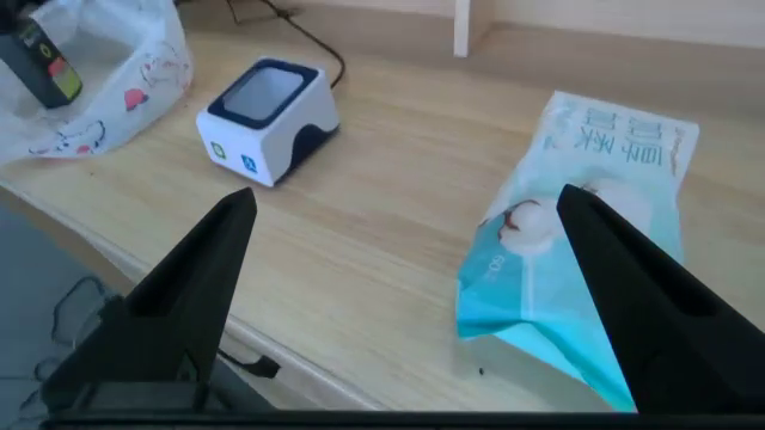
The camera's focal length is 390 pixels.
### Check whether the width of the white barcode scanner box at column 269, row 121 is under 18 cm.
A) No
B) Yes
B) Yes

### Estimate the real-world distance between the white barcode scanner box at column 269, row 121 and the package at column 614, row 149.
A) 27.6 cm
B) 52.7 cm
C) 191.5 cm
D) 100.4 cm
A) 27.6 cm

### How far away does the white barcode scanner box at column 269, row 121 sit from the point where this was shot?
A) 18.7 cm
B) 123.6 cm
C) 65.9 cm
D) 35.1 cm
D) 35.1 cm

